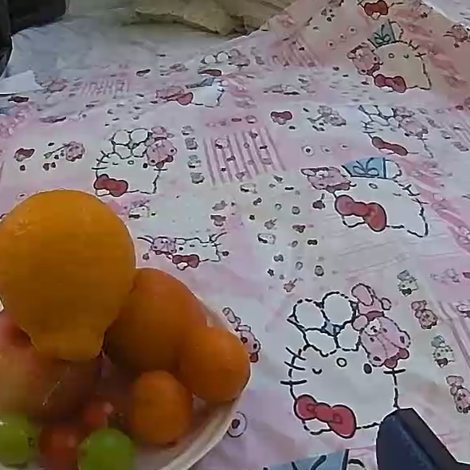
How far into the scene is the white bowl, counting from the camera (centimetres)? -> 27.7
width of the round orange at pixel [214, 365] (centimetres)? -> 4.3
